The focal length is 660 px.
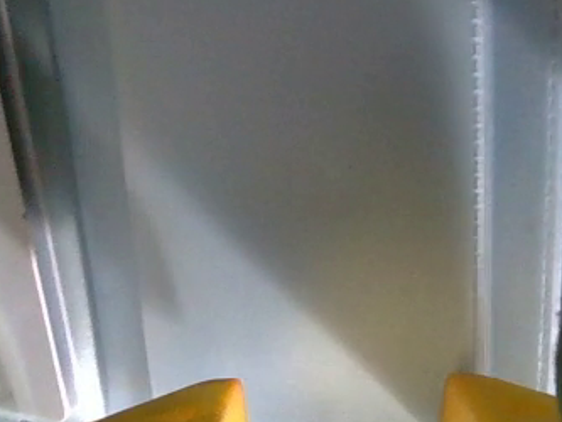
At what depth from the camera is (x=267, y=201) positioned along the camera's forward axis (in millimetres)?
93

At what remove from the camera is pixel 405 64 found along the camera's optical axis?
0.079m

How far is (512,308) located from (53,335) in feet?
0.241

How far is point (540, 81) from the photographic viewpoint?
0.075 m

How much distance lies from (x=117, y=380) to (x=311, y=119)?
0.060 m

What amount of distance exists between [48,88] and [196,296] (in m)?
0.039

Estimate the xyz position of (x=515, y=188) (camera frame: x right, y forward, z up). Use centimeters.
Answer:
(2.9, 8.0, 0.3)

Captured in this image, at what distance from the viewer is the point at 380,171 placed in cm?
8.5

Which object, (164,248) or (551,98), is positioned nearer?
(551,98)

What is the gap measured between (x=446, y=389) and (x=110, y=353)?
57 mm

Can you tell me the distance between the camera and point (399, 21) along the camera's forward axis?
3.07 inches

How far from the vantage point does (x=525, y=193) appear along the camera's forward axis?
79 millimetres

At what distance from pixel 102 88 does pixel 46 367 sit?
0.049 meters

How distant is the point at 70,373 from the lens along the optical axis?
0.117 m

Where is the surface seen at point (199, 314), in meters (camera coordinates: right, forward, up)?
(-0.012, 0.104, -0.016)

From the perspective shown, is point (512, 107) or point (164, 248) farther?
point (164, 248)

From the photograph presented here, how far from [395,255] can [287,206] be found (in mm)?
16

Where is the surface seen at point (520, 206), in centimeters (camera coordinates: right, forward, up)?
(3.0, 8.0, 0.0)

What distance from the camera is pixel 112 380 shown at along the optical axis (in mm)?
118

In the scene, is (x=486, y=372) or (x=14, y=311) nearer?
(x=486, y=372)

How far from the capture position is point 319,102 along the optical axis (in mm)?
85
